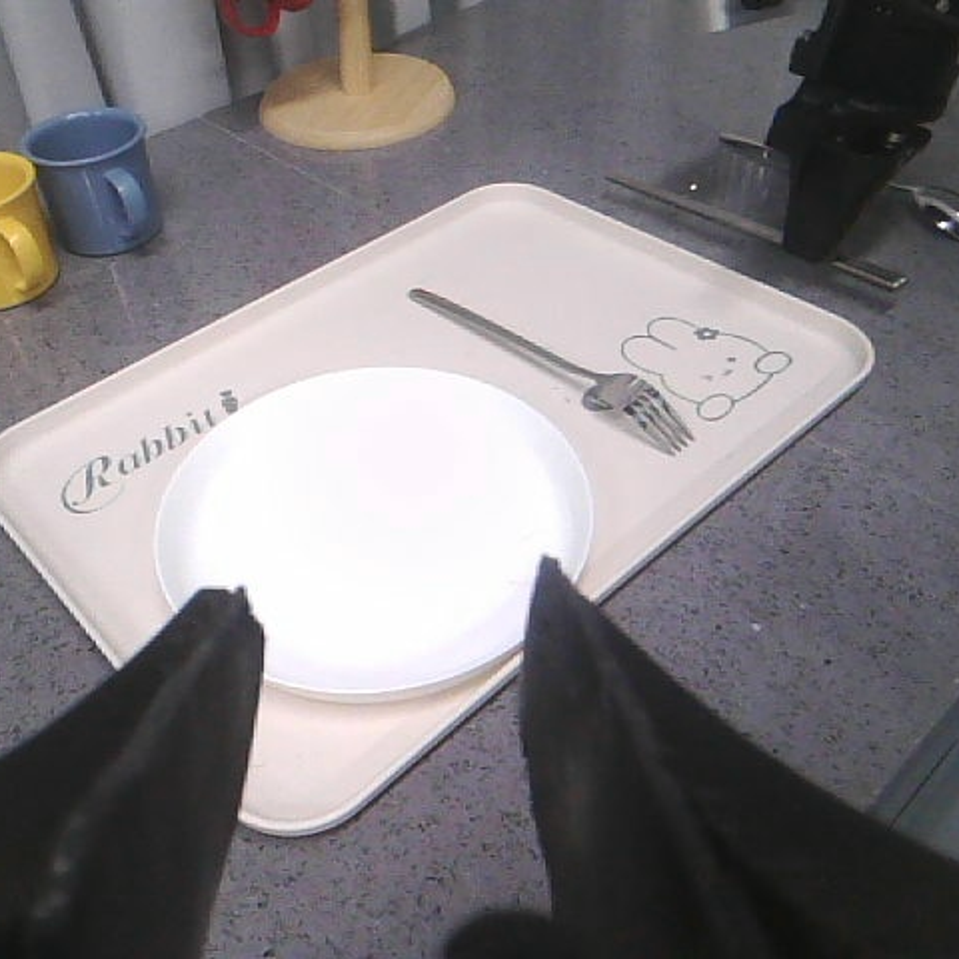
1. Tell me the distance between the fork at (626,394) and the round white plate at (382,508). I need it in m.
Approximately 0.14 meters.
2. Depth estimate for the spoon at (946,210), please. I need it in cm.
Approximately 58 centimeters.
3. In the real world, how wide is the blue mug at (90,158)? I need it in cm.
Approximately 6 centimeters.
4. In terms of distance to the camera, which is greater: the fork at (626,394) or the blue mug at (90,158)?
The blue mug.
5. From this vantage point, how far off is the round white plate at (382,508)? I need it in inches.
Approximately 17 inches.
